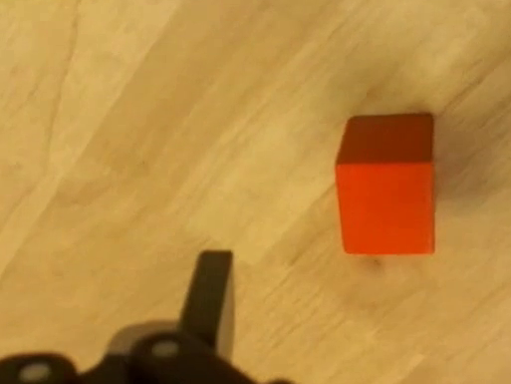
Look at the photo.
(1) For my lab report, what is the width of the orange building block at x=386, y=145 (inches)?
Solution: I'd estimate 1.1 inches.
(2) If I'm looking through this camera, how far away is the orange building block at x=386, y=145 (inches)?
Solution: It's 8.6 inches away.
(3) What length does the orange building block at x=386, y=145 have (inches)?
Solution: It's about 1.7 inches long.
